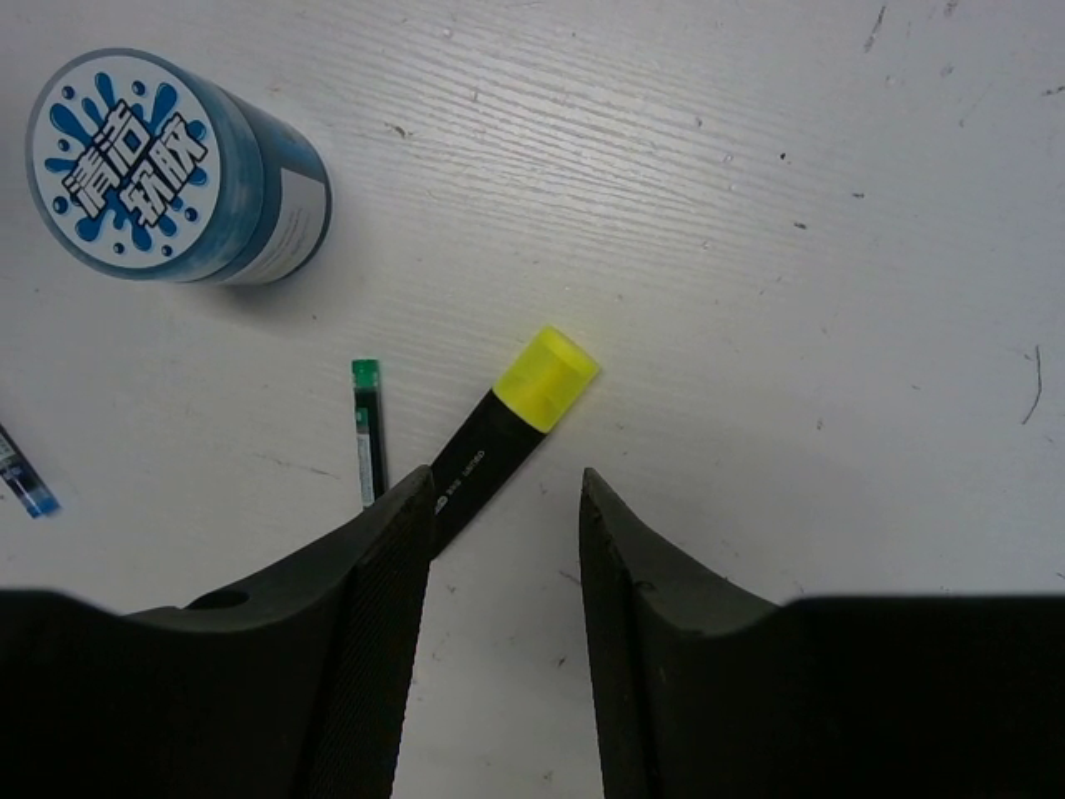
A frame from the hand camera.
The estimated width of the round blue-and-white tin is 61 millimeters.
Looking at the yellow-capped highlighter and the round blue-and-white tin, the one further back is the yellow-capped highlighter.
